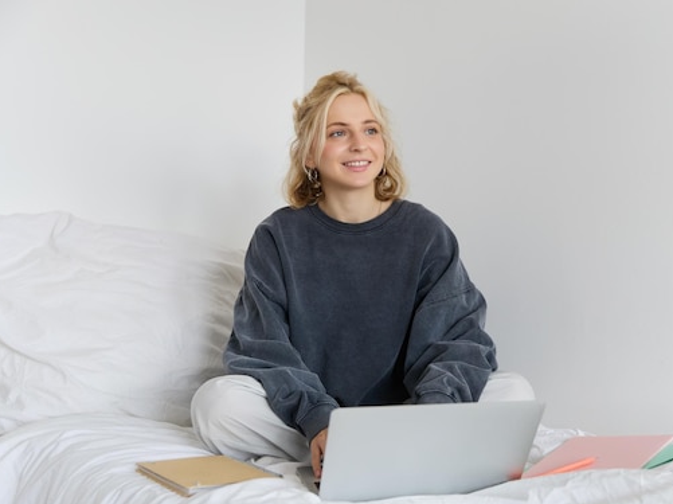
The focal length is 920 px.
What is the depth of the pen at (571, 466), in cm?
114.3
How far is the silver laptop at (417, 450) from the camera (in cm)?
105.1
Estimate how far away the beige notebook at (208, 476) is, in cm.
118.1
